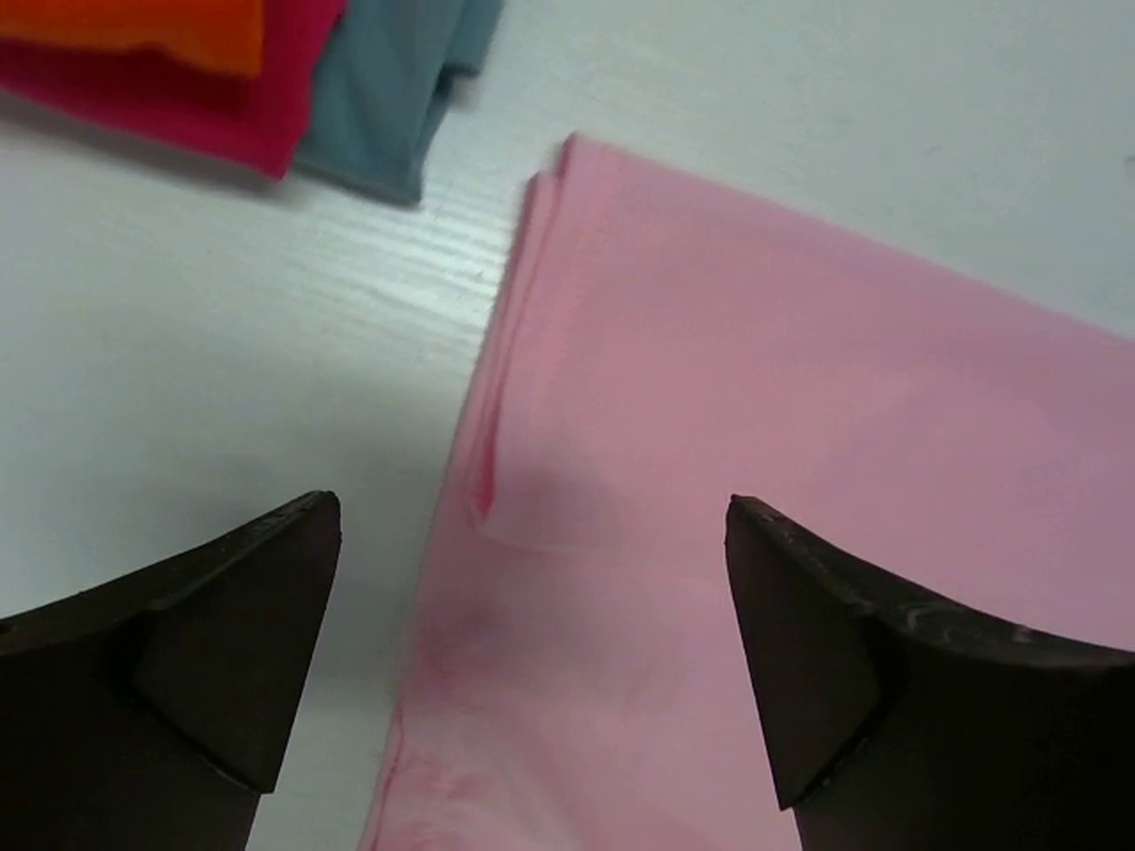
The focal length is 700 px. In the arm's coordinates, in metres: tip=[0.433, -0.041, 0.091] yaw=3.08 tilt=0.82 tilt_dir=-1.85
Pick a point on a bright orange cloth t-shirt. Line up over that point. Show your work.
Bright orange cloth t-shirt: pixel (206, 34)
Going straight down, the gripper lands at: (483, 460)
Gap right in the image ≈ -0.061 m
Gap up in the image ≈ 0.092 m
Image right, in the arm's axes = (cos(yaw), sin(yaw)) = (cos(3.08), sin(3.08)) = (-0.998, 0.062)
Image up, in the arm's axes = (-sin(yaw), cos(yaw)) = (-0.062, -0.998)
Move = gap right × image right + gap up × image up = -0.061 × (-0.998, 0.062) + 0.092 × (-0.062, -0.998) = (0.055, -0.096) m
New position = tip + move = (0.433, -0.041) + (0.055, -0.096) = (0.488, -0.137) m
Distance to move = √(0.055² + (-0.096)²) = 0.111 m
Already lined up (within 0.02 m)? 0.111 ≥ 0.02, so no
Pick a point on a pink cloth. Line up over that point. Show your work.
Pink cloth: pixel (699, 344)
Going straight down, the gripper lands at: (483, 460)
Gap right in the image ≈ 0.074 m
Gap up in the image ≈ 0.039 m
Image right, in the arm's axes = (cos(yaw), sin(yaw)) = (cos(3.08), sin(3.08)) = (-0.998, 0.062)
Image up, in the arm's axes = (-sin(yaw), cos(yaw)) = (-0.062, -0.998)
Move = gap right × image right + gap up × image up = 0.074 × (-0.998, 0.062) + 0.039 × (-0.062, -0.998) = (-0.076, -0.034) m
New position = tip + move = (0.433, -0.041) + (-0.076, -0.034) = (0.357, -0.075) m
Distance to move = √((-0.076)² + (-0.034)²) = 0.083 m
Already lined up (within 0.02 m)? 0.083 ≥ 0.02, so no
